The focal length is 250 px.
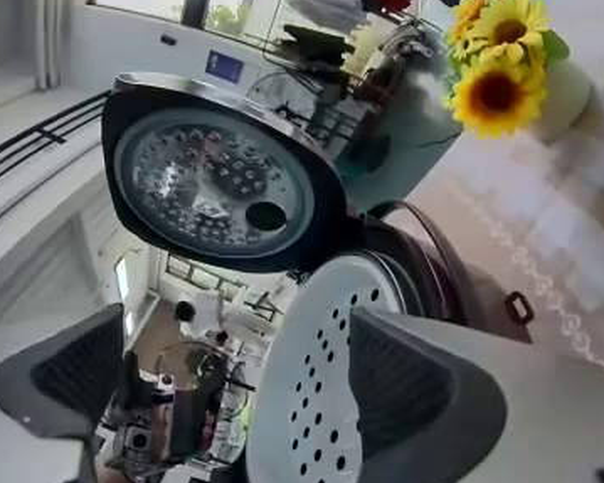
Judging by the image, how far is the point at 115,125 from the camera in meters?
0.171

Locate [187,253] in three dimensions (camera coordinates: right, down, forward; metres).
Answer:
(-0.165, 0.022, 0.351)

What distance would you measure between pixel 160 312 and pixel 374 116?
6.313m

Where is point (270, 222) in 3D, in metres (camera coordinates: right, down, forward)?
(-0.036, -0.021, 0.295)

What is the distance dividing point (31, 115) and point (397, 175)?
4346 mm

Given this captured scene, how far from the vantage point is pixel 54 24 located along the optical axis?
1.574 meters

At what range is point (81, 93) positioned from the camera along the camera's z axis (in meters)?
2.485

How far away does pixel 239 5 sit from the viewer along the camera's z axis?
2.134 metres

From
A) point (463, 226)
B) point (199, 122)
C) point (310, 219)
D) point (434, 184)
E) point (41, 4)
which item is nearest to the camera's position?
point (199, 122)

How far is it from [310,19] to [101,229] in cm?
350.8

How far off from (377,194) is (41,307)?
358.6 centimetres

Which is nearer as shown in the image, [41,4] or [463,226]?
[463,226]

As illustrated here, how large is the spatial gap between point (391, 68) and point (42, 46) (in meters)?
4.642

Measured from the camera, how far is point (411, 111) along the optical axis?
6.742 feet

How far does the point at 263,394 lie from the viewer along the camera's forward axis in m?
0.310

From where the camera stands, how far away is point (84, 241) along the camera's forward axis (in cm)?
205.9

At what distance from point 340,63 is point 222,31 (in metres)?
1.565

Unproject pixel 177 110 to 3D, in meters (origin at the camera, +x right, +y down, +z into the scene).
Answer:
(-0.097, -0.105, 0.168)

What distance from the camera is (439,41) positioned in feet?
5.877

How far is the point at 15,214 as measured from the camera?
3.572 ft

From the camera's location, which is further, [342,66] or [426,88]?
[342,66]

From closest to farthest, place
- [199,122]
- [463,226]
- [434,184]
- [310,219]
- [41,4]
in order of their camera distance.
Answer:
[199,122] → [310,219] → [463,226] → [434,184] → [41,4]

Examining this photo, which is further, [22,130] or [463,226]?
[22,130]
